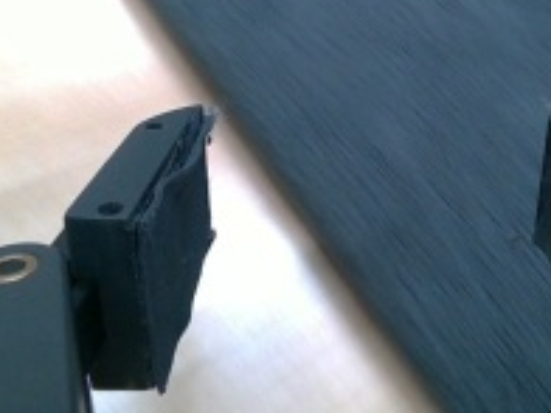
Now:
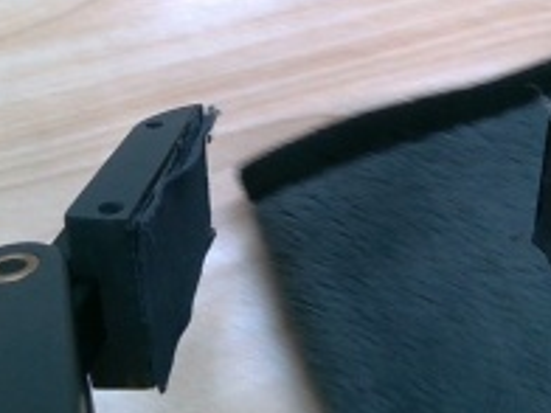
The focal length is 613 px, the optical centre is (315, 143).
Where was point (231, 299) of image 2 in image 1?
out of view
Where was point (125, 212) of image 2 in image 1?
on the gripper
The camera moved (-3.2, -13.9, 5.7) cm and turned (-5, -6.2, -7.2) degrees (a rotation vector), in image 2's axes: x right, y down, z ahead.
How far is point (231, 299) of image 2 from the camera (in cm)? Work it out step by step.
Same point in image 1: out of view, so can't triangulate
Depth ≈ 14.2 cm
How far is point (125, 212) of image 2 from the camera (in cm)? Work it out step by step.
Same point in image 1: it moves with the camera, so can't triangulate
Depth ≈ 7.0 cm
